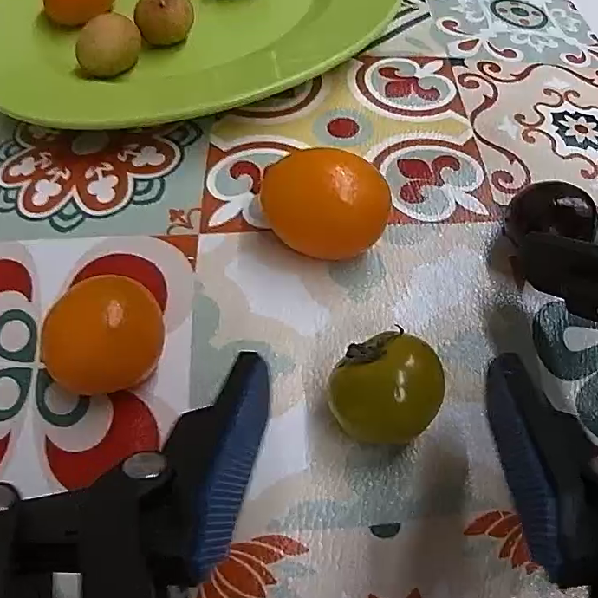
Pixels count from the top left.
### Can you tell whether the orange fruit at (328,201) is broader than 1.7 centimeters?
Yes.

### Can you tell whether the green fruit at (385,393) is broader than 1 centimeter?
Yes.

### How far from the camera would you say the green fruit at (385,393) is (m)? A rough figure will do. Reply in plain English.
The green fruit at (385,393) has a depth from the camera of 0.12 meters.

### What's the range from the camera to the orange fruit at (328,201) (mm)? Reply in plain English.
From the lens, the orange fruit at (328,201) is about 146 millimeters away.

